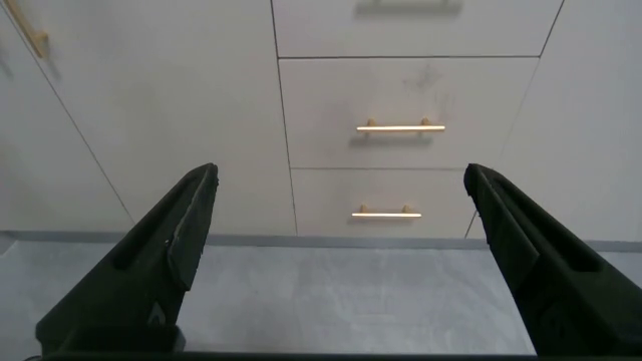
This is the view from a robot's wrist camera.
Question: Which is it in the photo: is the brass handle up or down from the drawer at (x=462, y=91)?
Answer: up

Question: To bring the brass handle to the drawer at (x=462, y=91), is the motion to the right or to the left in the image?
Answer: right

